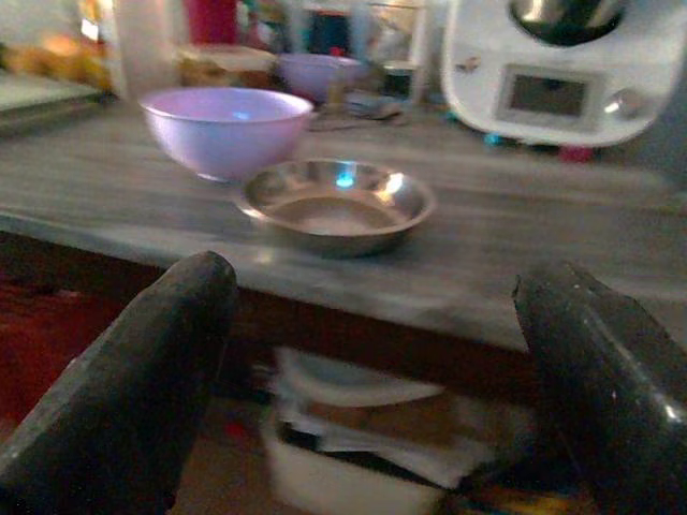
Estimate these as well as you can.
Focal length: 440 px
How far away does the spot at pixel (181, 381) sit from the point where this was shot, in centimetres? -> 7.0 centimetres
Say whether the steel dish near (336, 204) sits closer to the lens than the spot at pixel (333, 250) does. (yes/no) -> no
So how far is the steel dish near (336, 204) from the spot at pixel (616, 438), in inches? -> 11.7 inches
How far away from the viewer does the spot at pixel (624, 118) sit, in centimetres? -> 52.7 centimetres
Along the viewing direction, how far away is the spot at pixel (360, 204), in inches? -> 14.0 inches
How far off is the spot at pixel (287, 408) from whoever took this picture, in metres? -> 0.732 metres
